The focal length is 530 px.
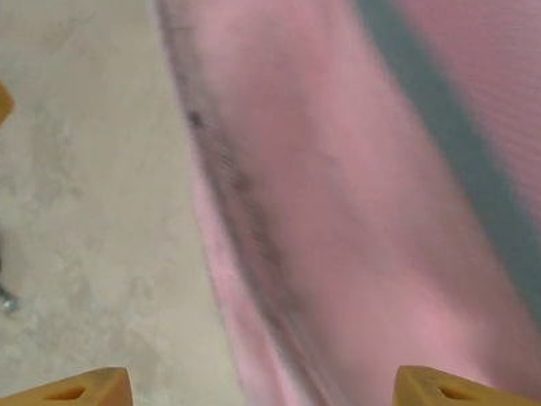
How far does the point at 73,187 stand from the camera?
485mm

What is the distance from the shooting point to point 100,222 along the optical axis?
44.9cm

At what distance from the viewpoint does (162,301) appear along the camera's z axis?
0.384 meters

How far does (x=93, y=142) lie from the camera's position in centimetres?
46.5

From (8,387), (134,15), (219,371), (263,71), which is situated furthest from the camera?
(8,387)

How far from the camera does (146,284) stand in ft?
1.305

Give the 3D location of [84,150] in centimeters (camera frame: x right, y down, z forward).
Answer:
(-16.8, -4.7, 47.6)

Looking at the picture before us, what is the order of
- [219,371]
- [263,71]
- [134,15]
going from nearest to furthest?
[263,71]
[219,371]
[134,15]

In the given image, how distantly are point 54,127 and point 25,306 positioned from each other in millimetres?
186

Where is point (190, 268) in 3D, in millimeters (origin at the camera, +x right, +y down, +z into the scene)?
(-55, 45, 366)

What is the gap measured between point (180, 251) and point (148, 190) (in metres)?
0.061

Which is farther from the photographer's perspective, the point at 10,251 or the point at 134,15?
the point at 10,251

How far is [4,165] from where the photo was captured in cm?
60.0

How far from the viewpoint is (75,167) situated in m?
0.486

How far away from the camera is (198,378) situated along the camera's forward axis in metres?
0.351

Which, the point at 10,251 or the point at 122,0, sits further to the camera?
the point at 10,251

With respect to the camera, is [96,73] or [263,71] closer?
[263,71]

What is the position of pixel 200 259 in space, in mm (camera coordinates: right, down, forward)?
(-47, 38, 358)

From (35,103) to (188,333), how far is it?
333mm

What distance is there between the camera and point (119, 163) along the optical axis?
1.423ft

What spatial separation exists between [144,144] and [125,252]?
8.7 cm

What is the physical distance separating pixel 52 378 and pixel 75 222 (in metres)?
0.148

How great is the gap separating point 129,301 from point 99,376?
0.340 m
